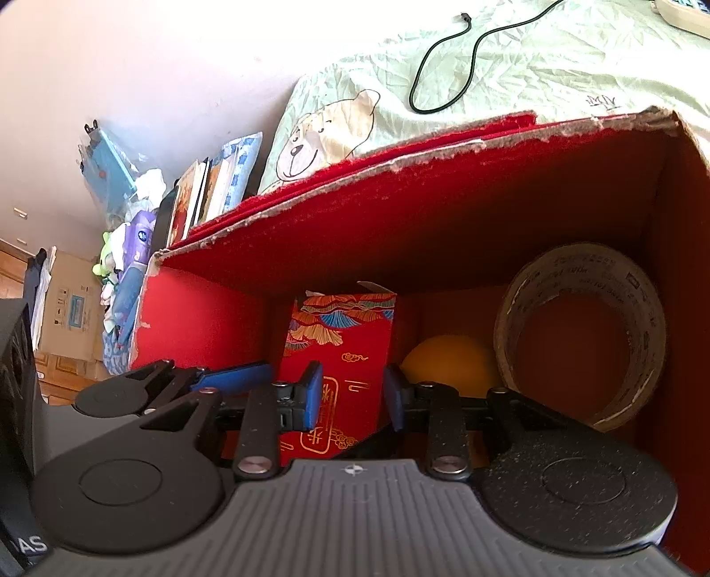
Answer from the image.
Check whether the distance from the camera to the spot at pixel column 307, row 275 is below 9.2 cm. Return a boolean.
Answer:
False
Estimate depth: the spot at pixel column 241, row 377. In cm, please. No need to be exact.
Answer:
19
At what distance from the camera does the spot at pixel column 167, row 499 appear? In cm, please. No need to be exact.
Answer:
4
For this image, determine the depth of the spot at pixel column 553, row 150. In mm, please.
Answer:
84
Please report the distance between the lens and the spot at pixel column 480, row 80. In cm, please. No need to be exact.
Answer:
26
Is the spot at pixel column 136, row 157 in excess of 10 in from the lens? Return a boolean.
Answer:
True
